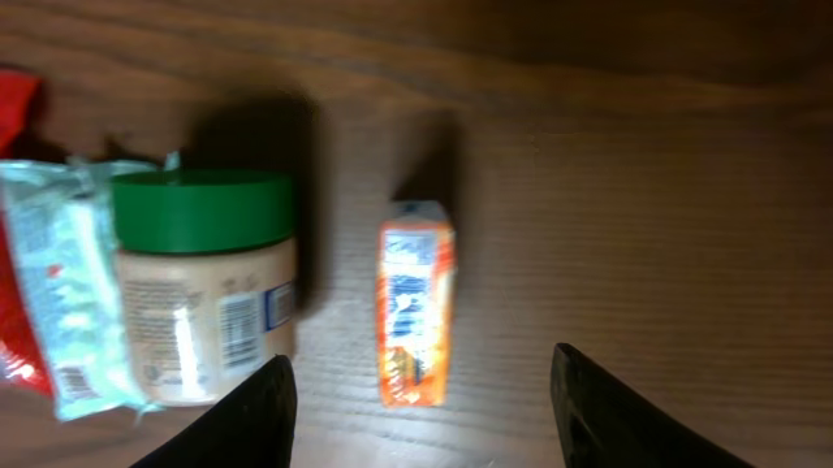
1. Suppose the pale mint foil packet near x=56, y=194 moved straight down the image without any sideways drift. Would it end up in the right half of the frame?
No.
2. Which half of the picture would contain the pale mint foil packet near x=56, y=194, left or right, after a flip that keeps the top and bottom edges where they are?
Right.
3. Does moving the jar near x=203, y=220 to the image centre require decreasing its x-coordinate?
No.
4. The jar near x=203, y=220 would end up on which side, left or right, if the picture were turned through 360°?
Left.
